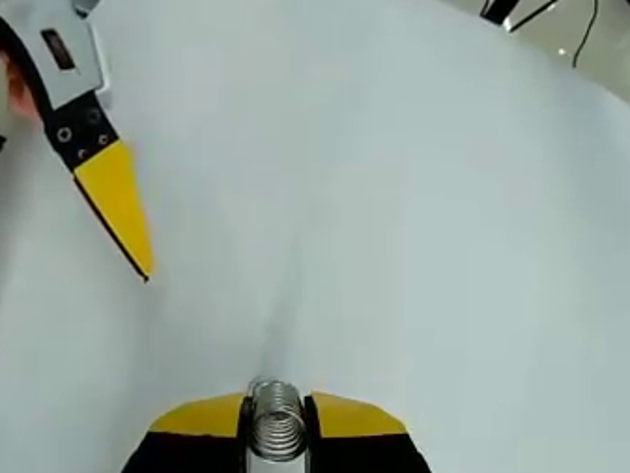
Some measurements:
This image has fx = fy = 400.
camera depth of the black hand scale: no black hand scale in this image
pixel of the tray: can't see any tray
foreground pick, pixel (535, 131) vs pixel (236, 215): pixel (236, 215)
